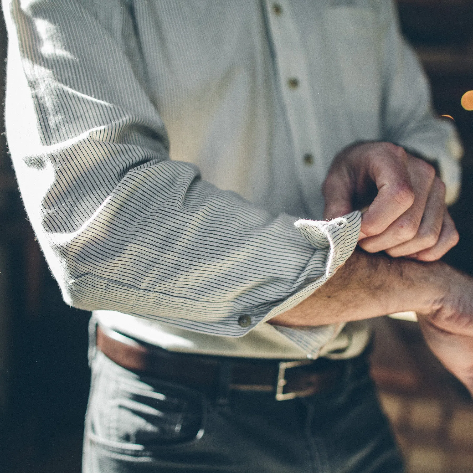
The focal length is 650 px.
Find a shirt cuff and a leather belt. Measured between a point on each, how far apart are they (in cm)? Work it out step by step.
Shirt cuff: at (335, 258), depth ≈ 59.1 cm
Leather belt: at (212, 368), depth ≈ 73.5 cm
Difference in the image plane ≈ 17.5 cm
Depth difference = 73.5 − 59.1 = 14.4 cm
Distance = √(difference in the image plane² + depth difference²) = √(17.5² + 14.4²) = 22.7 cm
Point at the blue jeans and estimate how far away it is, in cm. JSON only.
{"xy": [234, 429], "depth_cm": 73.5}
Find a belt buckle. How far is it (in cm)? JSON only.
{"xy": [284, 381], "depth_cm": 75.7}
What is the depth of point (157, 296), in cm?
60.5
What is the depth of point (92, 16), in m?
0.64
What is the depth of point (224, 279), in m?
0.60
